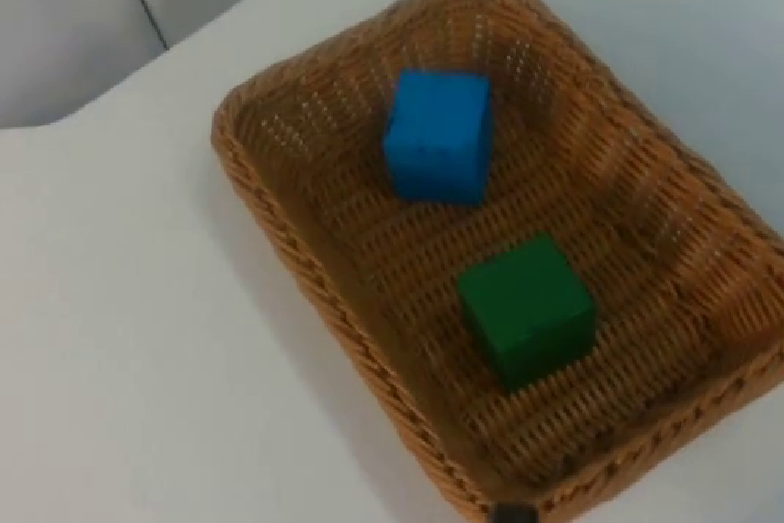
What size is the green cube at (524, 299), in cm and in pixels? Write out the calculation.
Real span ≈ 6.4 cm
Opposite edges: (502, 254), (559, 368)
Span in pixels = √((559 − 502)² + (368 − 254)²) = 127 px
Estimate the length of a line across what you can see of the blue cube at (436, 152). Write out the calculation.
Real span ≈ 6.8 cm
Opposite edges: (435, 200), (440, 73)
Span in pixels = √((440 − 435)² + (200 − 73)²) = 127 px
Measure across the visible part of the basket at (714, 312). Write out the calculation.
Real span ≈ 19.6 cm
Opposite edges: (344, 346), (666, 127)
Span in pixels = √((666 − 344)² + (346 − 127)²) = 389 px
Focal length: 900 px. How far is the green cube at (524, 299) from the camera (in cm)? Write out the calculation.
Depth = focal length × real span / span in pixels = 900 × 6.4 / 127 = 45.4 cm
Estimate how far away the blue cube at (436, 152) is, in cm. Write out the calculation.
Depth = focal length × real span / span in pixels = 900 × 6.8 / 127 = 48.2 cm
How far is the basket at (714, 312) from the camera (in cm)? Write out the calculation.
Depth = focal length × real span / span in pixels = 900 × 19.6 / 389 = 45.3 cm
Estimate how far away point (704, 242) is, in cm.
44.8
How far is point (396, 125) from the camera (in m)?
0.471
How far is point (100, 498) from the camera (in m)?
0.451
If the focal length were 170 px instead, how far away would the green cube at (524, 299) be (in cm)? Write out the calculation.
Depth = focal length × real span / span in pixels = 170 × 6.4 / 127 = 8.6 cm
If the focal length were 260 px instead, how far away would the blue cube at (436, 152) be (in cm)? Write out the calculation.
Depth = focal length × real span / span in pixels = 260 × 6.8 / 127 = 13.9 cm
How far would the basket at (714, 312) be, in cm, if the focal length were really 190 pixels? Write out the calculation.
Depth = focal length × real span / span in pixels = 190 × 19.6 / 389 = 9.6 cm
